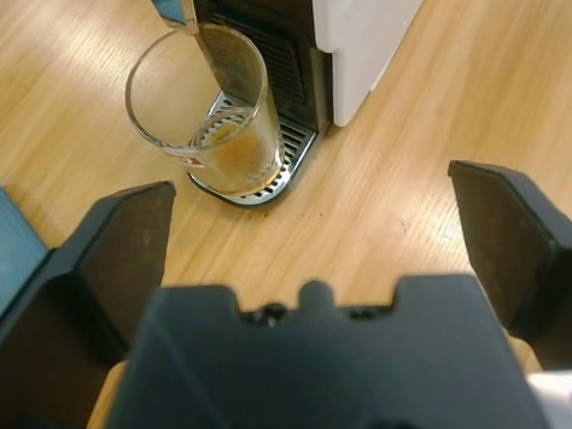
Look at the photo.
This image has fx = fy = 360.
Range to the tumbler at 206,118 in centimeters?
26.8 centimeters

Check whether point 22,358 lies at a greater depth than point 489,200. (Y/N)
N

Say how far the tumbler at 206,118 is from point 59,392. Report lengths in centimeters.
22.2 centimeters

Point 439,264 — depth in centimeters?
24.6 centimeters

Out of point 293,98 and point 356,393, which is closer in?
Point 356,393

